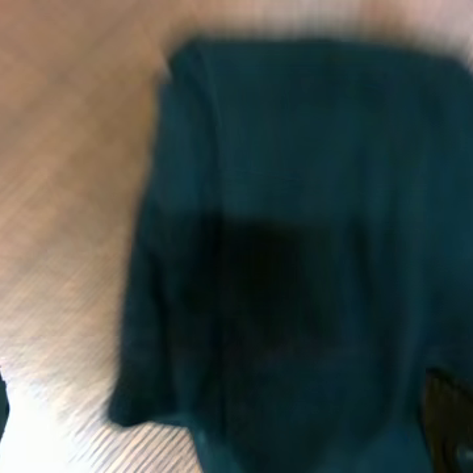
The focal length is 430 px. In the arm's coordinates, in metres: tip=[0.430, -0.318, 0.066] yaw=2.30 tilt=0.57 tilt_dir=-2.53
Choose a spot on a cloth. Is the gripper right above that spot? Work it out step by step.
Cloth: at (327, 280)
Going straight down, the gripper lands at: (199, 342)
Error right in the image ≈ 0.052 m
Error up in the image ≈ 0.025 m
Image right, in the arm's axes = (cos(yaw), sin(yaw)) = (cos(2.30), sin(2.30)) = (-0.666, 0.746)
Image up, in the arm's axes = (-sin(yaw), cos(yaw)) = (-0.746, -0.666)
Move = error right × image right + error up × image up = 0.052 × (-0.666, 0.746) + 0.025 × (-0.746, -0.666) = (-0.053, 0.022) m
Goal = tip + move = (0.430, -0.318) + (-0.053, 0.022) = (0.377, -0.296) m
Length of the move = √((-0.053)² + 0.022²) = 0.057 m
Lined up (within 0.02 m)? 0.057 ≥ 0.02, so no
